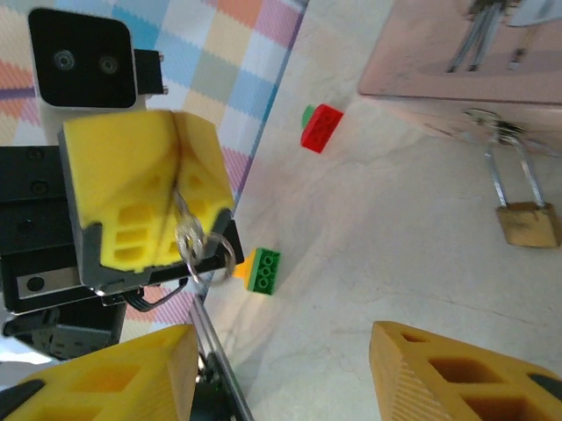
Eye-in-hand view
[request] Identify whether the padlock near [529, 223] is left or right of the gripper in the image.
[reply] right
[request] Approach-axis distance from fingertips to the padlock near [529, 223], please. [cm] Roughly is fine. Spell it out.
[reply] eleven centimetres
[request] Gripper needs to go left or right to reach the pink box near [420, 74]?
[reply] right
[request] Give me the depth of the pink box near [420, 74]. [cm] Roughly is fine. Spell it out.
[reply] twenty-three centimetres
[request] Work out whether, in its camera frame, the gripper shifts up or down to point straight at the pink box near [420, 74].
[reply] up
